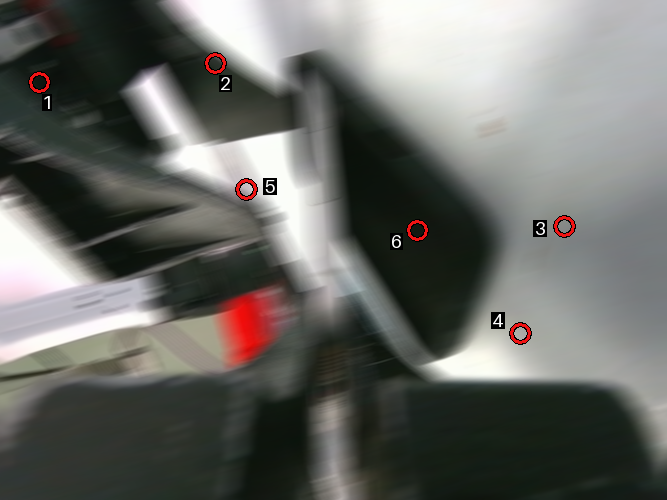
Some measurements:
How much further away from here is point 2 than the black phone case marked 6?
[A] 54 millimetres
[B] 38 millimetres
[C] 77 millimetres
[C]
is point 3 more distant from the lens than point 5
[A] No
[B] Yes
[A]
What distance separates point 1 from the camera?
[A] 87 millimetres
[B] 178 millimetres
[B]
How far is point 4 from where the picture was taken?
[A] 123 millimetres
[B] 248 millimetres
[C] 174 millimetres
[A]
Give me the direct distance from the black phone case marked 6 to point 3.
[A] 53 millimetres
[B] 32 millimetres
[A]
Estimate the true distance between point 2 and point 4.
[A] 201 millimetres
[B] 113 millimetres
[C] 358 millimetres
[A]
